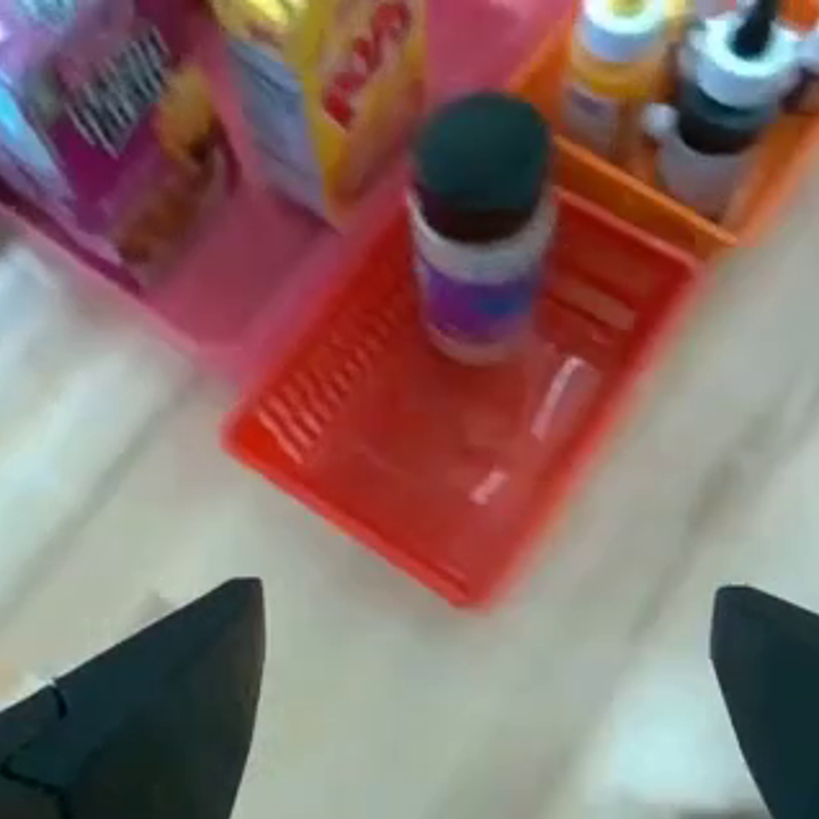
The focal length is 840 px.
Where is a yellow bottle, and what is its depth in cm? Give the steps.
Location: (616, 63)
Endpoints: (570, 64), (658, 84)
Apparent size = sqrt((658 - 570)**2 + (84 - 64)**2) = 90 px
Actual size ~ 3.3 cm
Distance = focal length * actual size / apparent size = 840 * 3.3 / 90 = 30.8 cm
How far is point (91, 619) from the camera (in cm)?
33.5
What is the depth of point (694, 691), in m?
0.314
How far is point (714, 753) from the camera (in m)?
0.308
